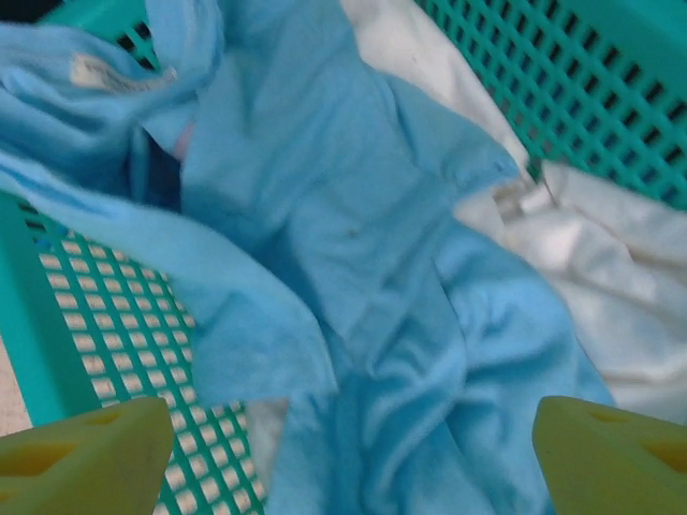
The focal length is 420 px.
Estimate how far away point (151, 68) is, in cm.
21.5
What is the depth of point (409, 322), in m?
0.180
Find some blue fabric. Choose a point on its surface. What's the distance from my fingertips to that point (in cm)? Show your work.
Where the fingertips would meet: pixel (351, 417), depth ≈ 9.3 cm
Blue fabric: pixel (339, 295), depth ≈ 18.6 cm
Ahead = object depth − fingertip depth = 18.6 − 9.3 = 9.3 cm
Right of the fingertips ≈ -0.4 cm
Down from the fingertips ≈ -2.0 cm
Straight-line distance = √(ahead² + right² + down²) = √(9.3² + (-0.4)² + (-2.0)²) = 9.5 cm
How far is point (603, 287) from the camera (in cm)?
17.3
